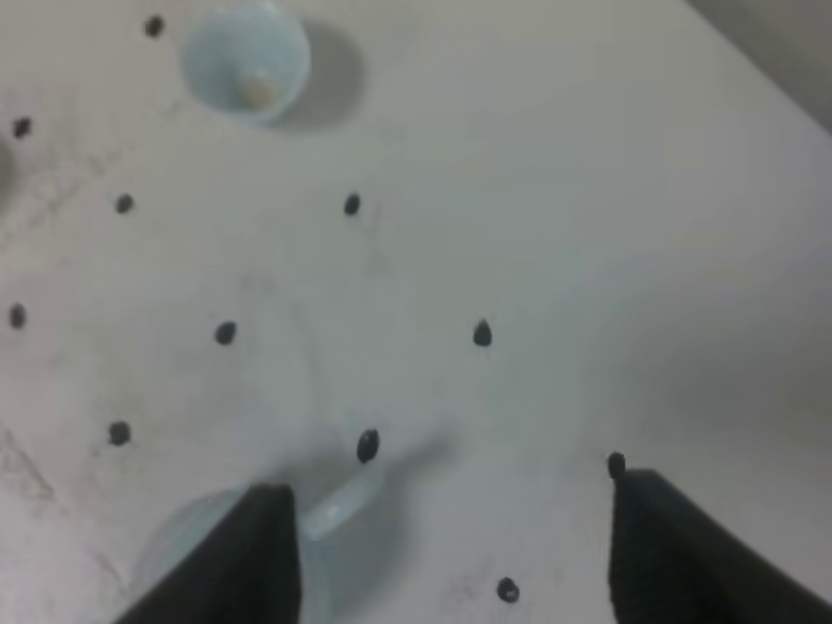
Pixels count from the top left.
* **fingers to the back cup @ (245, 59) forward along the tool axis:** 27.4 cm
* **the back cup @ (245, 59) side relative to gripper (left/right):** Left
